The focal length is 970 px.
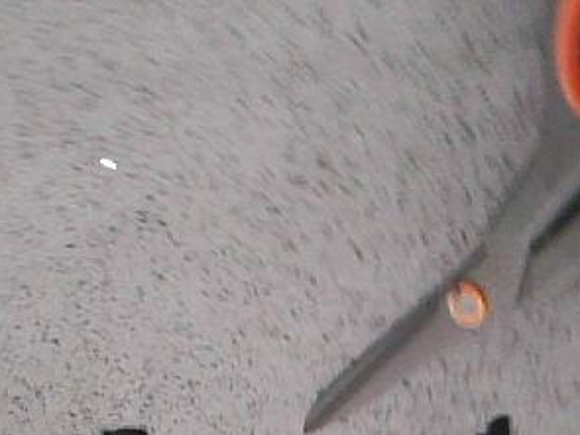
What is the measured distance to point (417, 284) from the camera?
0.271 metres

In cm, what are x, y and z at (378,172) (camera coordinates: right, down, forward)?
(2.5, -1.3, 27.0)

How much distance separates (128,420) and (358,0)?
0.188 metres

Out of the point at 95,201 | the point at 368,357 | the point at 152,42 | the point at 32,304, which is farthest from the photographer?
the point at 32,304

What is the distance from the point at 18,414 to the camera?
409mm

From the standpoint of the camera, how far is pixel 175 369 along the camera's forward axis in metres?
0.342

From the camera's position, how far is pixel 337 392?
299mm

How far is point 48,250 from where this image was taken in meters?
0.368

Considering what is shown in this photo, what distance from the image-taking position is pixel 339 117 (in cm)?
27.2

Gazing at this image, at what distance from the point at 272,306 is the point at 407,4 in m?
0.106

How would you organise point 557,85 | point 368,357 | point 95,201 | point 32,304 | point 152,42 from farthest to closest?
point 32,304, point 95,201, point 152,42, point 368,357, point 557,85

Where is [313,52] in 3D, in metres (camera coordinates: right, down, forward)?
(0.007, -0.046, 0.273)

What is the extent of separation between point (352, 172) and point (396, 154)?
0.61 inches

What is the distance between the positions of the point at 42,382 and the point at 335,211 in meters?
0.173

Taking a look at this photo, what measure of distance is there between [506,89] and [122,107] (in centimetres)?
13.8

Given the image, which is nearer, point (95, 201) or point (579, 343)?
point (579, 343)

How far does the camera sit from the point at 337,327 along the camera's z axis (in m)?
0.293

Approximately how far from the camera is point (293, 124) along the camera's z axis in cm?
28.3

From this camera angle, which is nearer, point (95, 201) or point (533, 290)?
point (533, 290)

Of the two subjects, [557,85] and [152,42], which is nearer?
[557,85]

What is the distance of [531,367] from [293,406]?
0.087 metres

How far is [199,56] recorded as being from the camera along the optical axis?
298mm

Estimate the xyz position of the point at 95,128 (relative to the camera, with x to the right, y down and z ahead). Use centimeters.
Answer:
(-6.7, -3.0, 33.5)
